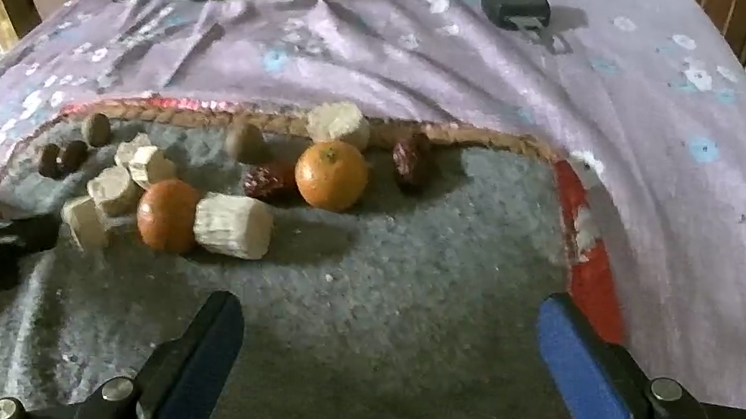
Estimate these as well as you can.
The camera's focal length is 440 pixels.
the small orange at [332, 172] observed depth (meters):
0.20
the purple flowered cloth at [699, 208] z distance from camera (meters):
0.19
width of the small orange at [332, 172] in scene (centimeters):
3
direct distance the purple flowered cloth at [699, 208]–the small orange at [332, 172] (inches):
8
